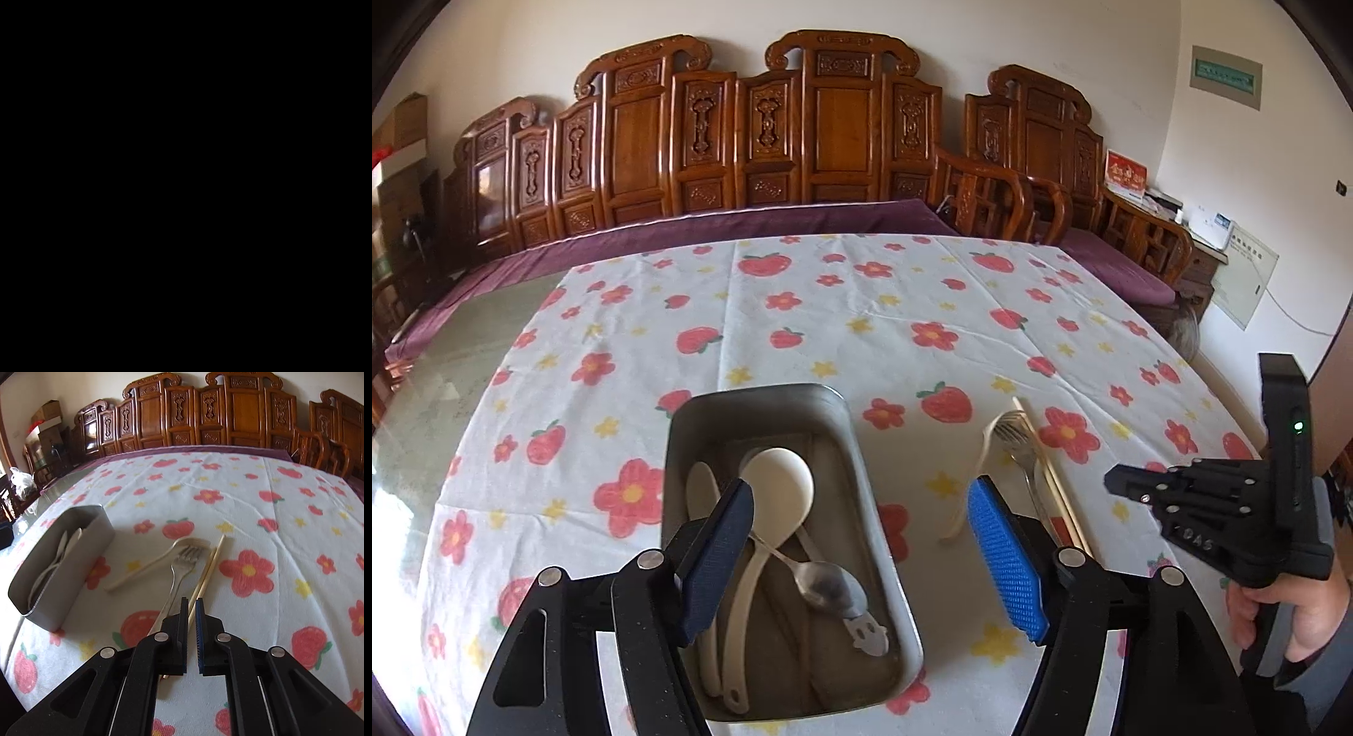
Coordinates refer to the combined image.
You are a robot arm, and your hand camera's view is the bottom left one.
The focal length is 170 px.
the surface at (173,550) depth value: 23 centimeters
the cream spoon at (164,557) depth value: 22 centimeters
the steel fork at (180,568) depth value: 20 centimeters
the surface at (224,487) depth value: 33 centimeters
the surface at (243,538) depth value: 23 centimeters
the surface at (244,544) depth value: 22 centimeters
